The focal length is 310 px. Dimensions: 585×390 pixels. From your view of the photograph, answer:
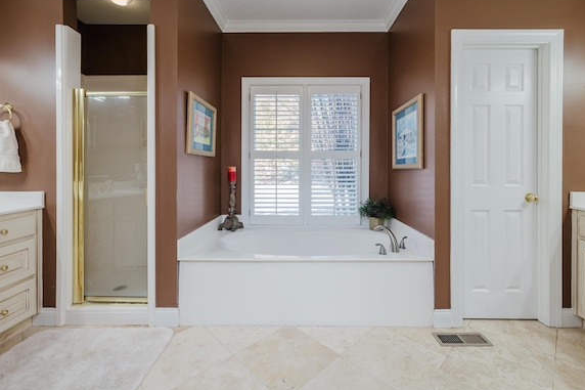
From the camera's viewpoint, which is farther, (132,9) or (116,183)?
(132,9)

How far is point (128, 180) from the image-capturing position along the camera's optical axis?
7.69 feet

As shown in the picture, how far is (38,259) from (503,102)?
11.5 ft

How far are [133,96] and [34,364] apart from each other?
178cm

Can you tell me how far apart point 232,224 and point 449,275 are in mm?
1949

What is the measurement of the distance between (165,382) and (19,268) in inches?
50.4

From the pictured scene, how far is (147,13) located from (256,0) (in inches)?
46.6

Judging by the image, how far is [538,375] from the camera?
5.57 feet

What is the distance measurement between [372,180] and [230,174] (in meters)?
1.48

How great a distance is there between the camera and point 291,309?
86.9 inches

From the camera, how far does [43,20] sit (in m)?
2.13

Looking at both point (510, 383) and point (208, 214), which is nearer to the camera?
point (510, 383)

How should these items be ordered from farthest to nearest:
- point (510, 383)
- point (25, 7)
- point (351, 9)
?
point (351, 9), point (25, 7), point (510, 383)

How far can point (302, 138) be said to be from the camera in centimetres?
323

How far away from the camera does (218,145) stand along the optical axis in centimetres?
317

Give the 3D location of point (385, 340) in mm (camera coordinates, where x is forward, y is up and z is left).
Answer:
(2026, -943, -603)

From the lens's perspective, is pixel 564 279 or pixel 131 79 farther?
pixel 131 79

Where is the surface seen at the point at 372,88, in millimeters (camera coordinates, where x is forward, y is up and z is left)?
(3190, 1118, -843)

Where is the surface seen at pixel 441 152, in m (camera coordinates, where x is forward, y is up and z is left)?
(2.15, 0.30, -1.05)

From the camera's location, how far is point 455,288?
2176 millimetres

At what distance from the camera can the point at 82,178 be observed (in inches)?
88.1

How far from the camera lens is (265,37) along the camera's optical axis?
3161 millimetres

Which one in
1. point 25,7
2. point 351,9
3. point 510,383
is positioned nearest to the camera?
point 510,383
